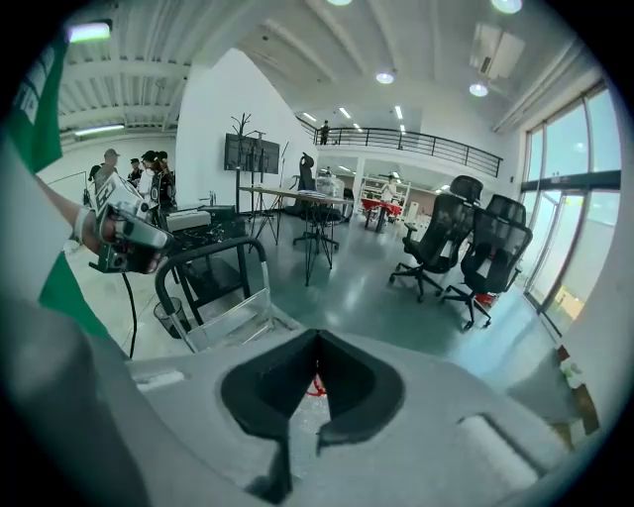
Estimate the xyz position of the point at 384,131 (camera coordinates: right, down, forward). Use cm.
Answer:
(253.7, -490.4, 445.7)

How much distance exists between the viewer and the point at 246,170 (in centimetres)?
251.1

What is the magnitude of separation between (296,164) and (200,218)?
148.70 inches

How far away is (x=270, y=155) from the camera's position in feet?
9.001

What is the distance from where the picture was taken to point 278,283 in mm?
1283

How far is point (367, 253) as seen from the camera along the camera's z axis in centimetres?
216.4

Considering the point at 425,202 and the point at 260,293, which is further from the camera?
the point at 425,202

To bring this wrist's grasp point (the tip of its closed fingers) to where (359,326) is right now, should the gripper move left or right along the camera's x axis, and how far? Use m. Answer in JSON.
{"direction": "right", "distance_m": 0.289}

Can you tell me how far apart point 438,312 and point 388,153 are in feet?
19.120

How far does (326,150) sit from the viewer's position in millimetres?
5677

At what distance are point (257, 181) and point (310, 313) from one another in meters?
2.974

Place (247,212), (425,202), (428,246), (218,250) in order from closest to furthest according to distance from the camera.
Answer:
(218,250) → (428,246) → (247,212) → (425,202)

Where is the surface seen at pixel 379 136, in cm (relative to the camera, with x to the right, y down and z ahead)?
(233.8, -469.6, 456.4)

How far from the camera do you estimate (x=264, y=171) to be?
9.070ft

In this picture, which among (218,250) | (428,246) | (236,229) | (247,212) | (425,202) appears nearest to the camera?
(218,250)

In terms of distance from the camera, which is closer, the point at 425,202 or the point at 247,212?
the point at 247,212

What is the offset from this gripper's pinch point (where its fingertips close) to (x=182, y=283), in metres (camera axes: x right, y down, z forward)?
(-0.821, 0.102, 0.610)

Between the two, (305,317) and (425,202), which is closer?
(305,317)

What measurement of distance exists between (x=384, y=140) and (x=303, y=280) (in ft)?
20.654

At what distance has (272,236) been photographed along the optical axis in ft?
7.509

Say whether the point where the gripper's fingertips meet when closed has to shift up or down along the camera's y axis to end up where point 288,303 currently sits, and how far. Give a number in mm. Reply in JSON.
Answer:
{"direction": "down", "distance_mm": 291}

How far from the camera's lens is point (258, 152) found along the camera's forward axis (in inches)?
97.57

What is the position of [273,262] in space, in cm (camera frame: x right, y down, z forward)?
(-49.1, 5.2, 158.6)

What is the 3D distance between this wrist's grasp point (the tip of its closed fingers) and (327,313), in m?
1.013

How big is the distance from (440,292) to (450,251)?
0.583 meters

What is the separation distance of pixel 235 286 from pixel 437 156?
6.659 metres

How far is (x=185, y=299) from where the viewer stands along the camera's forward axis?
120.2 cm
